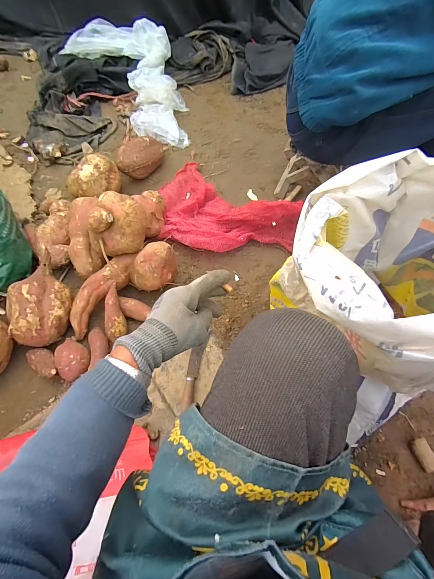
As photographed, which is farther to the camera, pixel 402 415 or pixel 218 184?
pixel 218 184

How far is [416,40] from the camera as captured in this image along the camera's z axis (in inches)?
19.94

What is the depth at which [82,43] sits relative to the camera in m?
1.407

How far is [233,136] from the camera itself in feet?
4.038

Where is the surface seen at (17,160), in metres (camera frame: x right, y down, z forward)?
(-0.820, -0.532, 1.192)

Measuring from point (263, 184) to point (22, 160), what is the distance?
0.996 metres

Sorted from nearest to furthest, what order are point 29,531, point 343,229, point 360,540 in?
point 29,531
point 360,540
point 343,229

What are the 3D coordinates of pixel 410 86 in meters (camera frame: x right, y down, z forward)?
(0.370, -0.388, 0.553)

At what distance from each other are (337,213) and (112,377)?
339 mm

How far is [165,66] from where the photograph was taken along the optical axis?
1.449 meters

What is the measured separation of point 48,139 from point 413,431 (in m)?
1.581

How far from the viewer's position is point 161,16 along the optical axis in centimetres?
153.7

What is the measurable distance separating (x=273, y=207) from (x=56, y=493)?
2.378 feet

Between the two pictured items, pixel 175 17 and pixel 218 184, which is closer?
pixel 218 184

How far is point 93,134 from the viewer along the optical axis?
128.0 cm

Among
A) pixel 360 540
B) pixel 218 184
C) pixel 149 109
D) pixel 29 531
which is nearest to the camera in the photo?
pixel 29 531

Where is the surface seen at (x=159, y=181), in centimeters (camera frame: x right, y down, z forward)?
(-21.4, -40.3, 108.0)

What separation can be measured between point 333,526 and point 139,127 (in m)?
1.382

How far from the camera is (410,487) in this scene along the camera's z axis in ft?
1.917

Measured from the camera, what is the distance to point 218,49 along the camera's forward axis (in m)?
1.466

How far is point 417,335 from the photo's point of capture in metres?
0.286

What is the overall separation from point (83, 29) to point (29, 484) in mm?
1868

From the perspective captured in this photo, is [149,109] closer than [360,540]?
No
